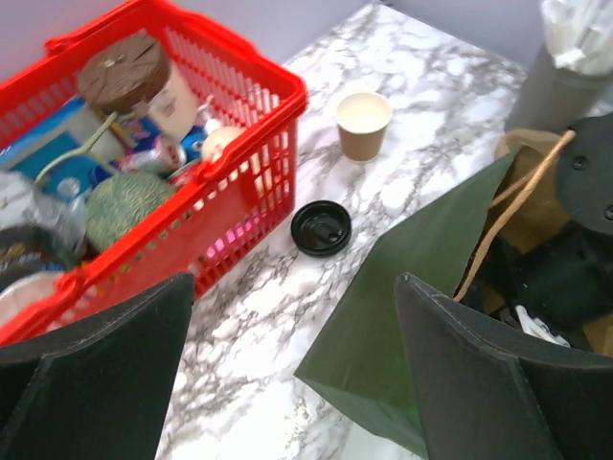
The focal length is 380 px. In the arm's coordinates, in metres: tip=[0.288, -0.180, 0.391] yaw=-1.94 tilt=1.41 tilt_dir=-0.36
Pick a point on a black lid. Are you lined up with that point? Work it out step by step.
Black lid: pixel (322, 222)
Where the gripper would land, going straight down: (331, 401)
Error right in the image ≈ -0.004 m
Error up in the image ≈ 0.249 m
Image right, in the arm's axes = (cos(yaw), sin(yaw)) = (cos(-1.94), sin(-1.94)) = (-0.361, -0.933)
Image up, in the arm's axes = (-sin(yaw), cos(yaw)) = (0.933, -0.361)
Move = error right × image right + error up × image up = -0.004 × (-0.361, -0.933) + 0.249 × (0.933, -0.361) = (0.234, -0.086) m
Target = tip + move = (0.288, -0.180) + (0.234, -0.086) = (0.522, -0.266) m
Distance to move = √(0.234² + (-0.086)²) = 0.249 m
Lined up (within 0.02 m)? 0.249 ≥ 0.02, so no
